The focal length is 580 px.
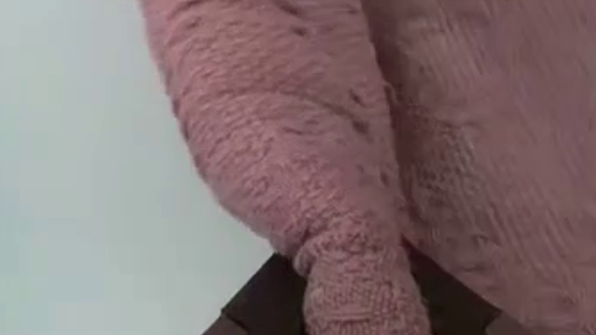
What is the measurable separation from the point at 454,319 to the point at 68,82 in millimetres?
194

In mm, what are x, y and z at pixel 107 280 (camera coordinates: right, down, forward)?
(-68, 40, 203)

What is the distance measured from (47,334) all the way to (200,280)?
7.8cm

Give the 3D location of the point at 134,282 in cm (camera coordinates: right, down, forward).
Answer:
(-5.7, 4.0, 19.7)

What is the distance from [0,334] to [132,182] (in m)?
0.09

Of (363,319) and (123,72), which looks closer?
(363,319)

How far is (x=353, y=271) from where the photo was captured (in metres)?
0.08

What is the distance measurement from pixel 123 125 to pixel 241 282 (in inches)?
2.96

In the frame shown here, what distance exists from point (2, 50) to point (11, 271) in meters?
0.10

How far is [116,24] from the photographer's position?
21.5 centimetres

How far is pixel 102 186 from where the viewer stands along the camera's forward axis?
209 millimetres

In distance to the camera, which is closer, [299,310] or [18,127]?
[299,310]

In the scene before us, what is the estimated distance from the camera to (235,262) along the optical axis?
17.7 centimetres

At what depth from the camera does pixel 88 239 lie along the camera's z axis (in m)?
0.21

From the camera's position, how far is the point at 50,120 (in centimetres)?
22.7

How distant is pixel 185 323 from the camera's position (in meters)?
0.18

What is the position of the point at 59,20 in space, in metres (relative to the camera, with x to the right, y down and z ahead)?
(-0.098, -0.060, 0.232)

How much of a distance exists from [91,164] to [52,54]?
2.11 inches

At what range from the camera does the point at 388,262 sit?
84 mm

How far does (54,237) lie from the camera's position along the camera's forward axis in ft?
0.72
